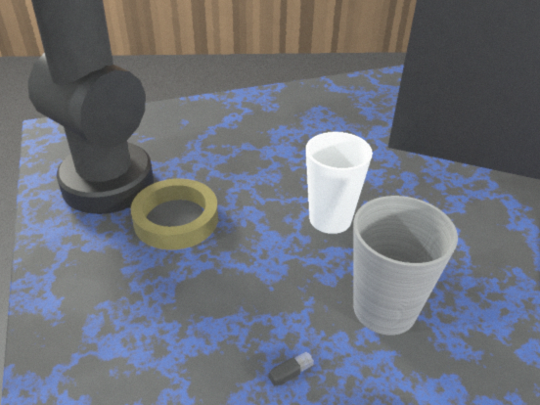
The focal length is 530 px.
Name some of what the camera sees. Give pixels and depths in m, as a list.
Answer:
- cup [334,183]: 0.573 m
- plug [290,369]: 0.478 m

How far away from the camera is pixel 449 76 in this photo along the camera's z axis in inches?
20.42

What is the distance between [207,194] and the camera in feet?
2.123

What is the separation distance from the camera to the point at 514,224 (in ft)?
2.135

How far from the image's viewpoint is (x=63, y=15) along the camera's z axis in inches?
20.15

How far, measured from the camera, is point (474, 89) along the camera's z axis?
1.699 ft

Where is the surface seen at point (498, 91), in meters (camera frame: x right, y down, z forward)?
(0.217, -0.106, 0.511)

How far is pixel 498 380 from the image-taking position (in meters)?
0.491

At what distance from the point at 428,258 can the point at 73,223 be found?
16.25 inches

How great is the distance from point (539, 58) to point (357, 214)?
21.3 cm

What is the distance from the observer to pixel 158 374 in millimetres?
487

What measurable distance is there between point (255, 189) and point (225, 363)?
0.854 ft

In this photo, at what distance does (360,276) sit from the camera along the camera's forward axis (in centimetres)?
49.0

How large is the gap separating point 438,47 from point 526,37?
0.074 metres

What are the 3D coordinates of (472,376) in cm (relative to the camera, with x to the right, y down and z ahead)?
(18.5, 16.0, 49.3)
